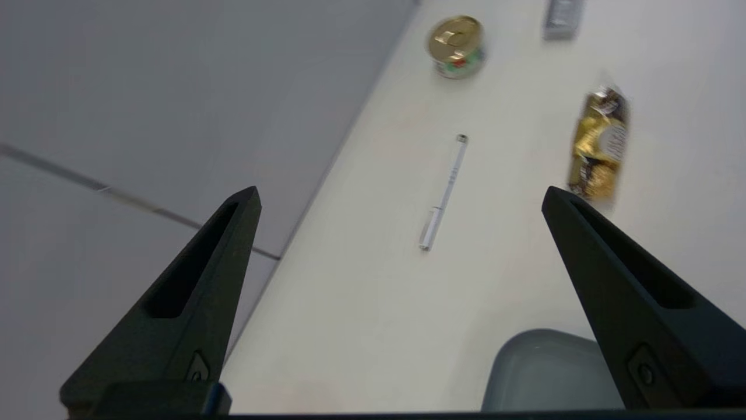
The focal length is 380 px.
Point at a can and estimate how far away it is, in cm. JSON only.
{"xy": [457, 46], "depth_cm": 43.9}
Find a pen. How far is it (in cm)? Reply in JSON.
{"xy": [444, 194], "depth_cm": 41.6}
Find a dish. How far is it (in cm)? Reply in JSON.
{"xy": [545, 373], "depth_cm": 31.5}
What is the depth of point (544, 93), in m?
0.411
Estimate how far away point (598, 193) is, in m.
0.330
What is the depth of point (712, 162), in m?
0.326
